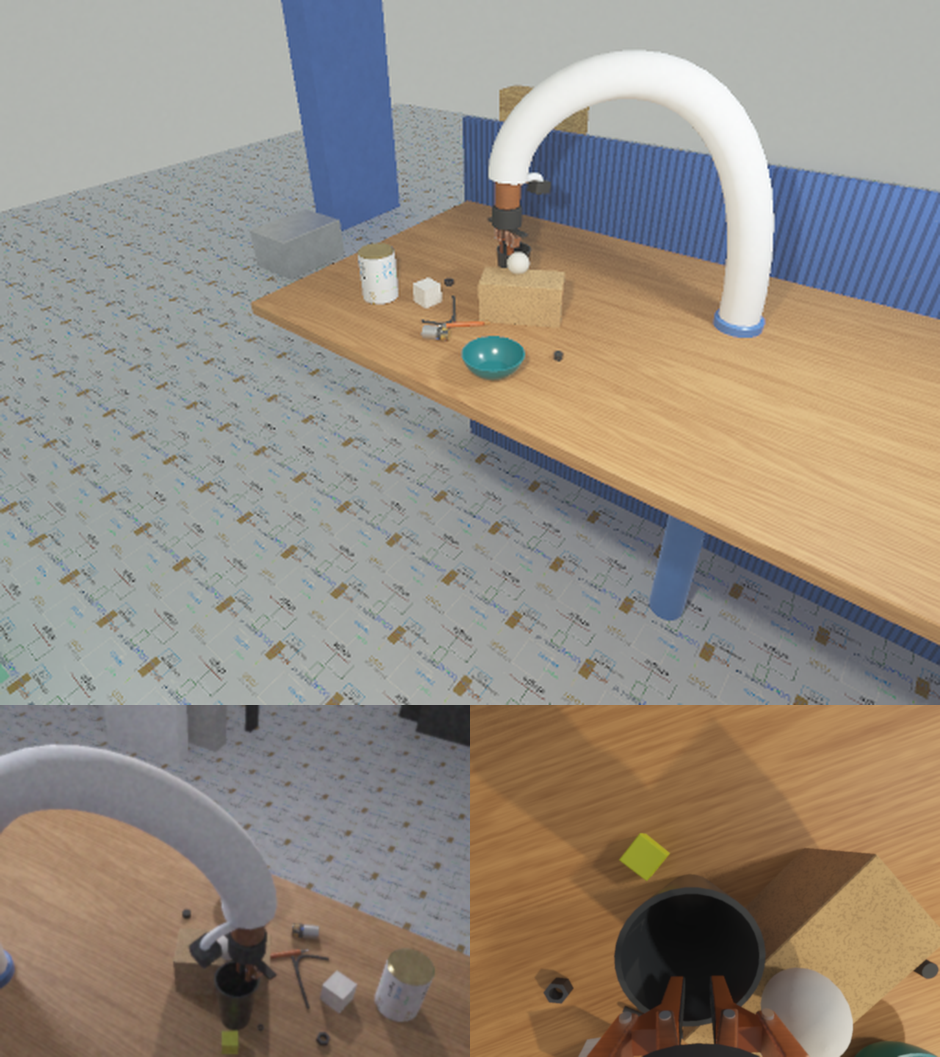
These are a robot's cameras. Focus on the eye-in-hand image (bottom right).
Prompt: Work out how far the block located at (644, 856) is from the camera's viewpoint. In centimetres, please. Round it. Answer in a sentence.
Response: The depth of the block located at (644, 856) is 18 cm.

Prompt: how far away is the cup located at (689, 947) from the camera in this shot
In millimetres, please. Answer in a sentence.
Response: The cup located at (689, 947) has a depth from the camera of 178 mm.

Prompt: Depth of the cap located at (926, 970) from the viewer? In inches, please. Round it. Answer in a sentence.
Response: The cap located at (926, 970) appears at a camera distance of 9 in.

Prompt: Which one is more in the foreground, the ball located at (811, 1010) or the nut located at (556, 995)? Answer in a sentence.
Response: When the ball located at (811, 1010) and the nut located at (556, 995) are compared by distance to the camera, the closer is the ball.

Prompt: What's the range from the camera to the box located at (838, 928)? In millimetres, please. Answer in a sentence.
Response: The distance from the camera to the box located at (838, 928) is 137 mm.

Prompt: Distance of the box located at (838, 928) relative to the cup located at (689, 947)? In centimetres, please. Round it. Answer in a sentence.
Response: The straight-line distance between the cup located at (689, 947) and the box located at (838, 928) is 10 cm.

